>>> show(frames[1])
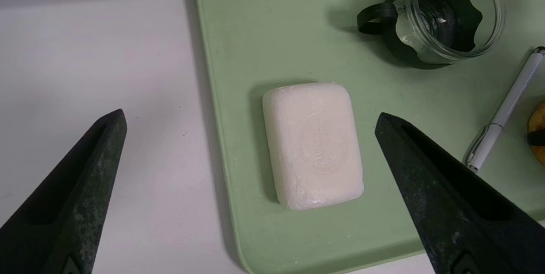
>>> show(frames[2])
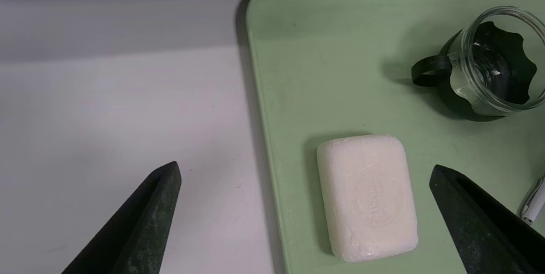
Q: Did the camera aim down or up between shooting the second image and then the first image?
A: down
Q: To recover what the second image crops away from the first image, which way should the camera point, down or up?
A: down
